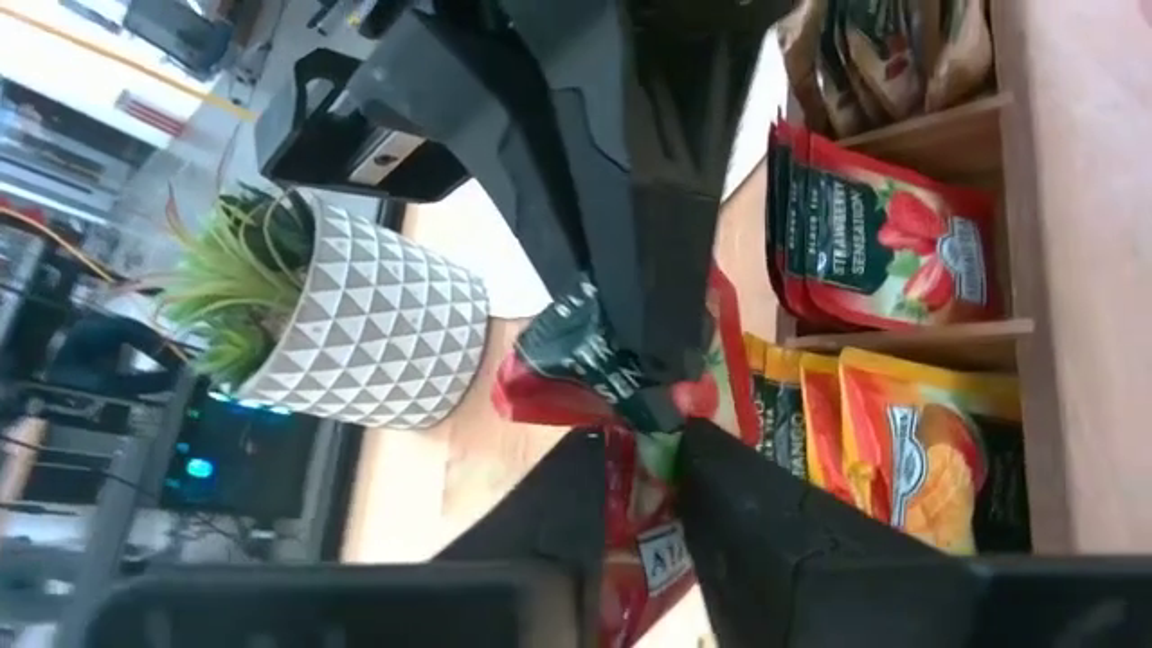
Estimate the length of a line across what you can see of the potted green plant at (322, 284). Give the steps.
Actual size ≈ 12.1 cm
Edges: (294, 410), (340, 210)
Apparent size = √((340 − 294)² + (410 − 210)²) = 205 px
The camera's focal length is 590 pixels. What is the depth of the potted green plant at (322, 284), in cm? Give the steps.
Depth = focal length × actual size / apparent size = 590 × 12.1 / 205 = 34.8 cm
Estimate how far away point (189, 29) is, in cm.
536.7
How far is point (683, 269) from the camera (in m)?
0.10
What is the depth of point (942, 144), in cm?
19.9
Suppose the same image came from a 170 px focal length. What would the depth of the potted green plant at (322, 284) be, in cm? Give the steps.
Depth = focal length × actual size / apparent size = 170 × 12.1 / 205 = 10.0 cm
